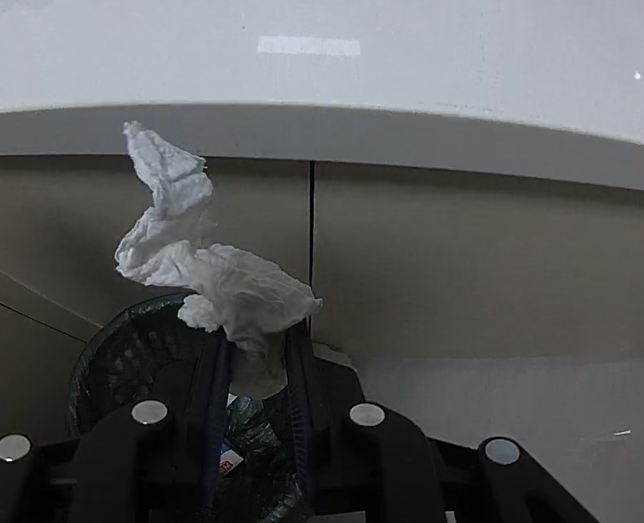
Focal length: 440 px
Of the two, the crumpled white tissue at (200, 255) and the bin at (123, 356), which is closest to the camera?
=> the crumpled white tissue
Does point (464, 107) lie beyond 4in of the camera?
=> yes
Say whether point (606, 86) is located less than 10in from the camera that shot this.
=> yes
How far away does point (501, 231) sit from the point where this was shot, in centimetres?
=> 28.5cm
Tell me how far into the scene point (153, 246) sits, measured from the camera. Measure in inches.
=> 4.2in
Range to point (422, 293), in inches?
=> 16.7in
